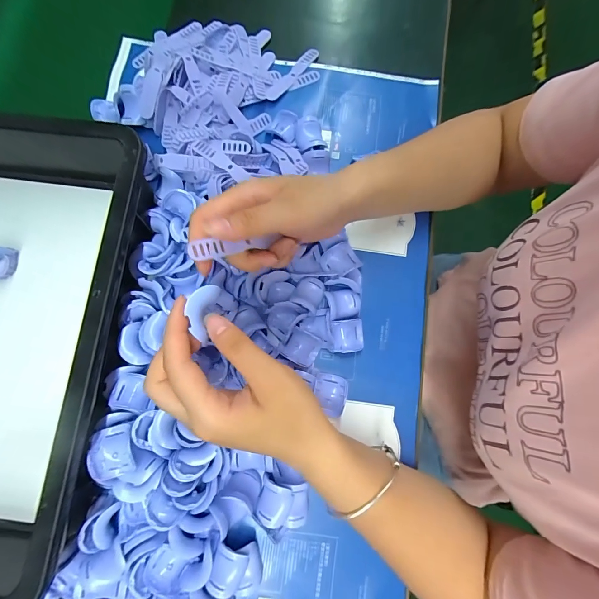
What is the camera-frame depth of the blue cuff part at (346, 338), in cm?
31.4
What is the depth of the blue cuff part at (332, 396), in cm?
30.6
